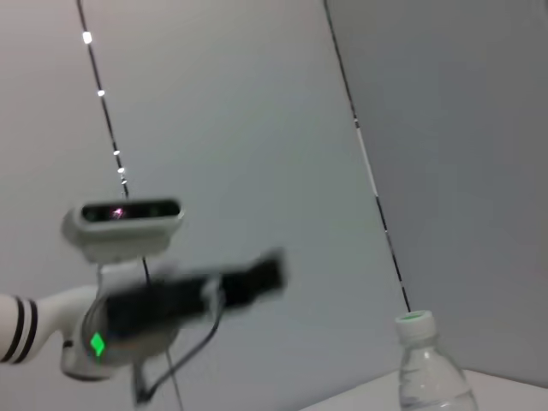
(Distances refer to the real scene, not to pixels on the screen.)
The Euclidean distance from the spot at pixel x=386, y=304 to the spot at pixel x=125, y=23 measures 25 inches.
The estimated distance from the spot at pixel x=271, y=38 to the spot at pixel x=178, y=188 is 12 inches.
Measured from the camera, the spot at pixel x=386, y=304 is 35 inches away.
The spot at pixel x=241, y=175 appears at a camera distance of 33 inches.
Along the camera's viewing axis, the spot at pixel x=125, y=23 is 33 inches out.
